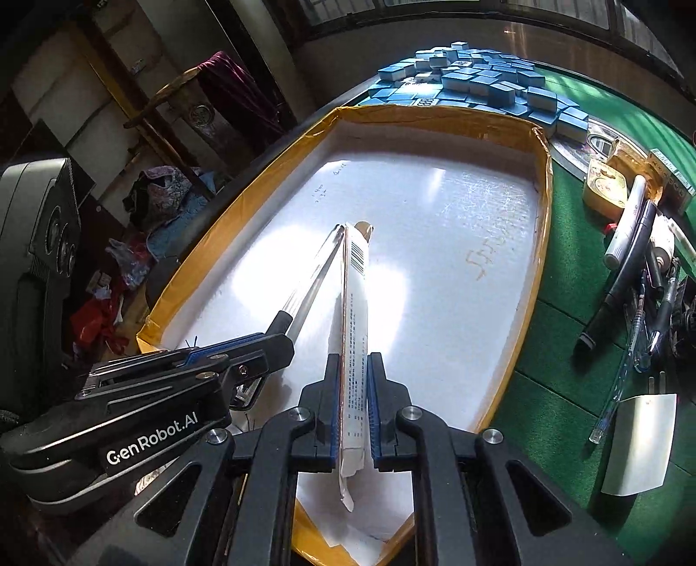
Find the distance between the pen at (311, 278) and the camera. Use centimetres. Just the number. 16.9
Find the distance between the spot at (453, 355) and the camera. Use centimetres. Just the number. 13.3
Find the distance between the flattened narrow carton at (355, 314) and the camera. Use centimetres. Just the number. 12.8
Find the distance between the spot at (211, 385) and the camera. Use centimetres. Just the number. 8.3
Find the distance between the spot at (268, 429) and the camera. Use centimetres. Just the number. 7.0
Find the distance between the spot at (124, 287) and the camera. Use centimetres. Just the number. 114.0
